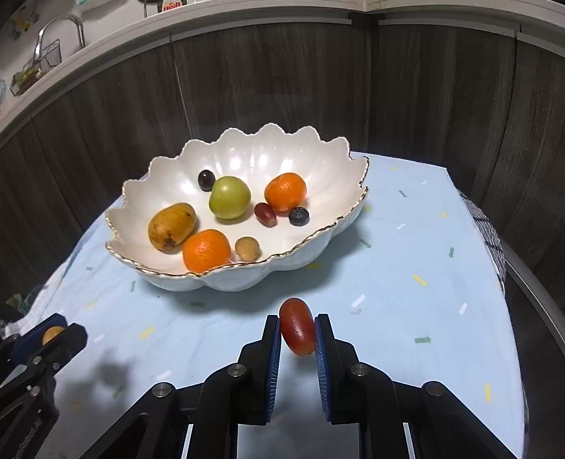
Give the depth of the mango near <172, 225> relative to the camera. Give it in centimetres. Estimated at 23.9 cm.
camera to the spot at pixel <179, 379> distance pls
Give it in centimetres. Around 15.2 cm.
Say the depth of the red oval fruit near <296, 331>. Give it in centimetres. 10.5 cm.
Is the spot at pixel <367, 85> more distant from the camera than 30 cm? Yep.
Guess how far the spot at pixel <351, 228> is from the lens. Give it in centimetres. About 26.1 cm from the camera.
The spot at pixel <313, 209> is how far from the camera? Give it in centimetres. Maybe 27.7 cm.
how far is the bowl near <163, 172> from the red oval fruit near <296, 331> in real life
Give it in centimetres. It's about 30.1 cm.
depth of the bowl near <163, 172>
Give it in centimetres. The bowl near <163, 172> sits about 31.5 cm away.
